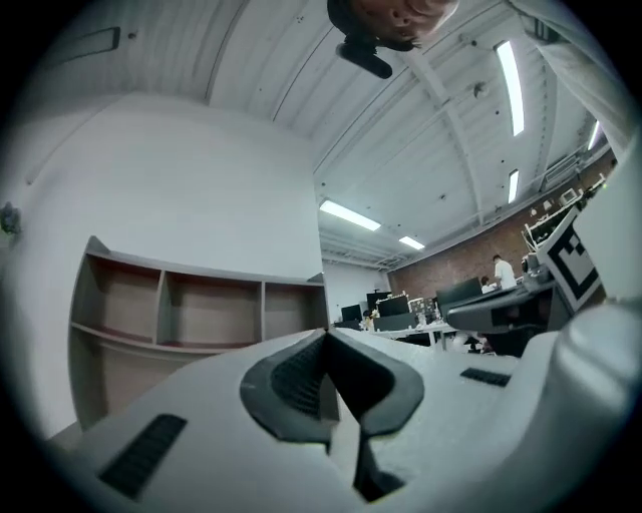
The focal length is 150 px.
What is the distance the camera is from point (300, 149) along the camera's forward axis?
1221 mm

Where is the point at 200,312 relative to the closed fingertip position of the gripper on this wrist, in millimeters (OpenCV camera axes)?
(-436, 155, 318)

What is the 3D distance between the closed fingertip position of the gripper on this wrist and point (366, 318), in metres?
3.40

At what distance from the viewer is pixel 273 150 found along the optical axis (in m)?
0.99

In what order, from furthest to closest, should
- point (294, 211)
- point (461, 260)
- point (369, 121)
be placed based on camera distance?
point (461, 260), point (369, 121), point (294, 211)

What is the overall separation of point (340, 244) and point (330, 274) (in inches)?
41.35

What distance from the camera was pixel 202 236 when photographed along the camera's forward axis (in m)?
0.52

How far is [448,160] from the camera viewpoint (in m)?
1.72

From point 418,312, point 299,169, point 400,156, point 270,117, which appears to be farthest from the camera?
point 418,312

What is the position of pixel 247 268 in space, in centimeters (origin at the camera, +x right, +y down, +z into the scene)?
(-31.1, 6.2, 59.0)

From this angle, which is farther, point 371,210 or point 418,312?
point 371,210

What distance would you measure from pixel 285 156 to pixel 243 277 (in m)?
1.02

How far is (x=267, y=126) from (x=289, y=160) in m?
0.50

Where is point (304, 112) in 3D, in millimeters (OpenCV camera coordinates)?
(-179, -1423, 1202)

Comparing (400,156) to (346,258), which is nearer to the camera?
(400,156)

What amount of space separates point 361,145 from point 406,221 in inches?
90.34

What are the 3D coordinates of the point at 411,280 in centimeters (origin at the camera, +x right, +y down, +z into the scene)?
(315.3, 95.5, 484.6)

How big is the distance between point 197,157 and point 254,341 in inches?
37.94

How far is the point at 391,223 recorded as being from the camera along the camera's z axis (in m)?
3.27

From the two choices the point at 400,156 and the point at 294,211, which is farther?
the point at 400,156

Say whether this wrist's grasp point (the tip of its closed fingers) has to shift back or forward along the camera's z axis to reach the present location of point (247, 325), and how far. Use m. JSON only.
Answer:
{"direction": "forward", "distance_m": 0.398}

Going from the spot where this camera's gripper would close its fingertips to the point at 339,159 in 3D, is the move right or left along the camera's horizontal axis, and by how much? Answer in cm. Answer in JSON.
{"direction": "right", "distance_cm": 21.7}

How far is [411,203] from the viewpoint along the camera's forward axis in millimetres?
2669

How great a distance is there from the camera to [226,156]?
0.72m

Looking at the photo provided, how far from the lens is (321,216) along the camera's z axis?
9.238ft

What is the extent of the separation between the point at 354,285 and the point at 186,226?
4629 mm

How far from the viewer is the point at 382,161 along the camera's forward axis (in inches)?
71.85
